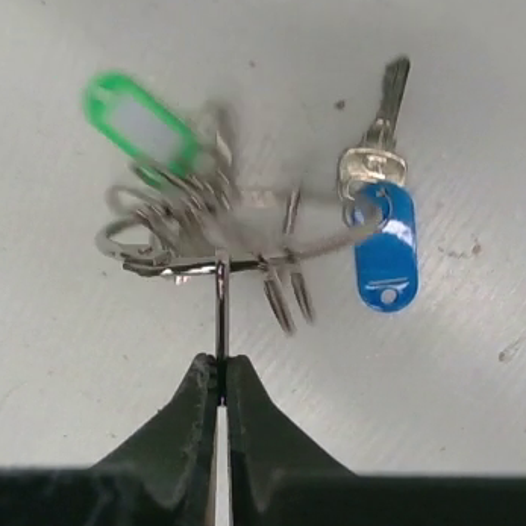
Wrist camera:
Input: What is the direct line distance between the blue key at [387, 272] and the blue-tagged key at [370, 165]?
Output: ~1.5 in
